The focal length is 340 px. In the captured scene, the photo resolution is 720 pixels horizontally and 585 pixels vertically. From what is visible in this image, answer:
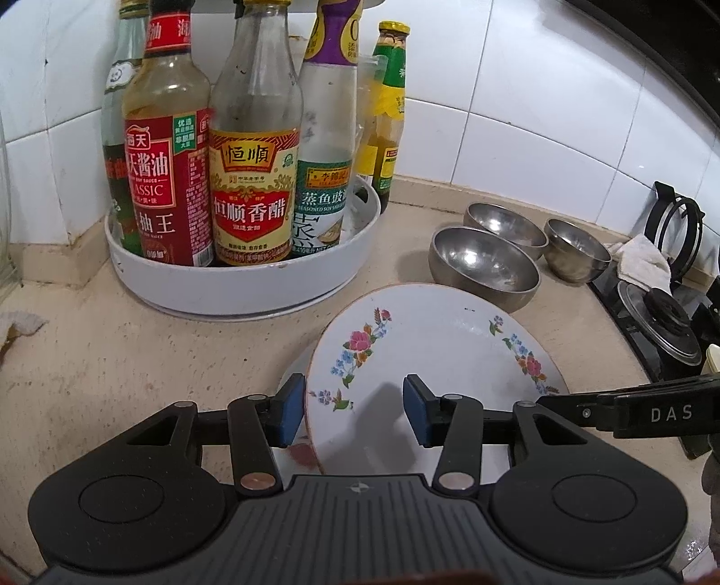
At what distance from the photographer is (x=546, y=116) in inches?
16.61

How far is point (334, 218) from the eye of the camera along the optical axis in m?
0.29

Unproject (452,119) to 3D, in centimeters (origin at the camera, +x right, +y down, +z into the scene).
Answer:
(14.0, -27.7, 43.9)

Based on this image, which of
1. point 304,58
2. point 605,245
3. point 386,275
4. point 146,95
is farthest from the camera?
point 605,245

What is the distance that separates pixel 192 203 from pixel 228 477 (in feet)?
0.59

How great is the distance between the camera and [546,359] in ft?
0.66

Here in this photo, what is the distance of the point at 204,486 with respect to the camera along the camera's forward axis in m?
0.05

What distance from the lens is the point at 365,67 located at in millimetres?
269

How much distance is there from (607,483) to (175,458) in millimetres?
94

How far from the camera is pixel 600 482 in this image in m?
0.05

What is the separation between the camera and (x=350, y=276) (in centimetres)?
31.1

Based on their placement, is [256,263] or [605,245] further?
[605,245]

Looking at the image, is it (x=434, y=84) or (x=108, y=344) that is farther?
(x=434, y=84)

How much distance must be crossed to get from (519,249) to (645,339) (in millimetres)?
237

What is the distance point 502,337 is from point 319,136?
0.20 metres

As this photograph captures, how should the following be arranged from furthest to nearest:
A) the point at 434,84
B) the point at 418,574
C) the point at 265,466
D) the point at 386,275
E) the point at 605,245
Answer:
the point at 605,245
the point at 434,84
the point at 386,275
the point at 265,466
the point at 418,574

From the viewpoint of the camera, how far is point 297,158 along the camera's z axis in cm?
22.0

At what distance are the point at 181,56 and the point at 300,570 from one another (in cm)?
24.8

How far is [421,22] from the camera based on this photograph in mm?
341

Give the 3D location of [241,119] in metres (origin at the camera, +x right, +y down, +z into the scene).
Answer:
(-0.072, -0.112, 0.174)

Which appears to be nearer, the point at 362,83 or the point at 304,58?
the point at 304,58

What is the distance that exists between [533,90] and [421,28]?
19.9 cm

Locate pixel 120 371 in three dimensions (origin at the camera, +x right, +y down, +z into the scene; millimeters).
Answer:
(-183, 53, 207)
